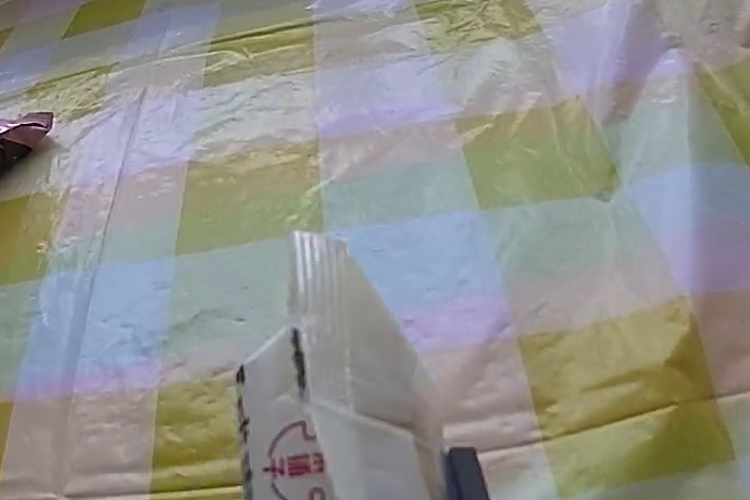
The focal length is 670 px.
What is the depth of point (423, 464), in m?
0.09
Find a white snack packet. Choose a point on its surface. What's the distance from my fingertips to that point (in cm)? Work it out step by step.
Where the fingertips would meet: at (382, 482), depth ≈ 12.9 cm
White snack packet: at (339, 412), depth ≈ 8.6 cm
Ahead = object depth - fingertip depth = 8.6 - 12.9 = -4.3 cm
Right of the fingertips ≈ -0.6 cm
Down from the fingertips ≈ -2.2 cm
Distance = √(ahead² + right² + down²) = √((-4.3)² + (-0.6)² + (-2.2)²) = 4.9 cm
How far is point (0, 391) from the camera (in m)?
0.21
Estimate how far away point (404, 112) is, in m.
0.28
